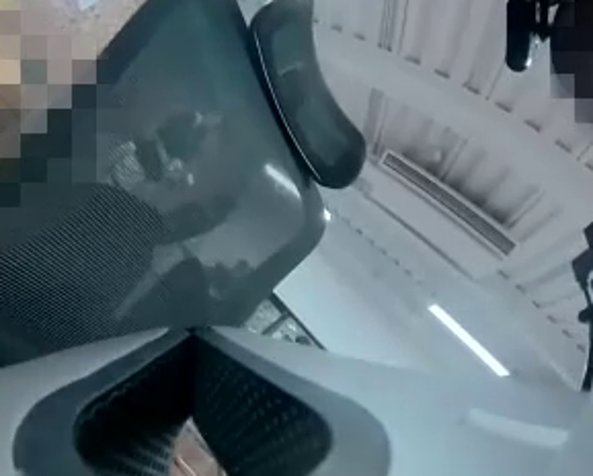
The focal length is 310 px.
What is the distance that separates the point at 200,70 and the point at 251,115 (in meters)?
0.108

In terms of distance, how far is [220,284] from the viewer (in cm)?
44.1

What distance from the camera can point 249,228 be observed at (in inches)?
17.95

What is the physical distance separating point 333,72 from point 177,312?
2889 mm

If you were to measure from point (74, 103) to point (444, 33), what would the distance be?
237.2cm

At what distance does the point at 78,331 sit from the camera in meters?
0.289

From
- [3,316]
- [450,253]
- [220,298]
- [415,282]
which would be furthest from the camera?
[415,282]

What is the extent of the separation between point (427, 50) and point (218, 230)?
232.5 centimetres

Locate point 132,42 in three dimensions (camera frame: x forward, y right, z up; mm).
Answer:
(227, -147, 187)

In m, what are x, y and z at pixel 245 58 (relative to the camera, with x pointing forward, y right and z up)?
(0.358, -0.055, 0.232)

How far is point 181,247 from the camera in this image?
365 mm

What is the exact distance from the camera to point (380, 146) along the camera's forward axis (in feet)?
10.313

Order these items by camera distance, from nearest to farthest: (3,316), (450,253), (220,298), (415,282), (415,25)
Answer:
1. (3,316)
2. (220,298)
3. (415,25)
4. (450,253)
5. (415,282)

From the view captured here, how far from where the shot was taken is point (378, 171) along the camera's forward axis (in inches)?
115.19

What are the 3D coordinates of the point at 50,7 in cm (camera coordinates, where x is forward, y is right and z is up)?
(145.5, -183.1, 180.8)

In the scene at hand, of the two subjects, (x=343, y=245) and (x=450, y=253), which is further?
(x=343, y=245)

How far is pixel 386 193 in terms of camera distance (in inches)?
121.91

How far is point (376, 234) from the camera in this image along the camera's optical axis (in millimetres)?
4204

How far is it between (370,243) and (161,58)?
442.7cm

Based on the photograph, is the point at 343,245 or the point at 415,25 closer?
the point at 415,25

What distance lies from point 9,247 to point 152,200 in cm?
15.6

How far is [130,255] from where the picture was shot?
12.08 inches

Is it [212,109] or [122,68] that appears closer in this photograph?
[122,68]
